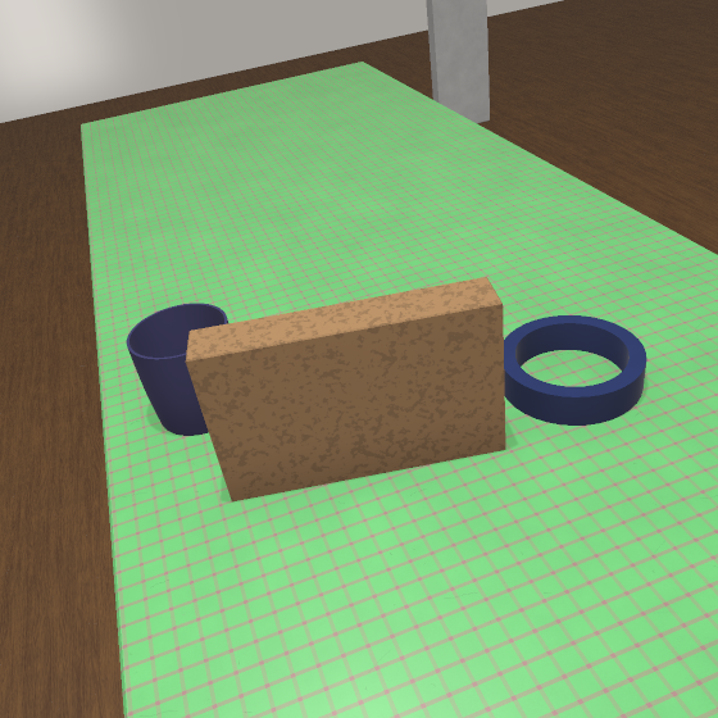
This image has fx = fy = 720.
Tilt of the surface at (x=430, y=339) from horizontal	90 degrees
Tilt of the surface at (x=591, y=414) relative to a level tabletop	90 degrees
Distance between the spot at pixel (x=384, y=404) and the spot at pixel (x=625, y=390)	161 mm
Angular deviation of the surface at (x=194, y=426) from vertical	6 degrees
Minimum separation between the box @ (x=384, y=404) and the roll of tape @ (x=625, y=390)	20 mm
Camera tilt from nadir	55 degrees
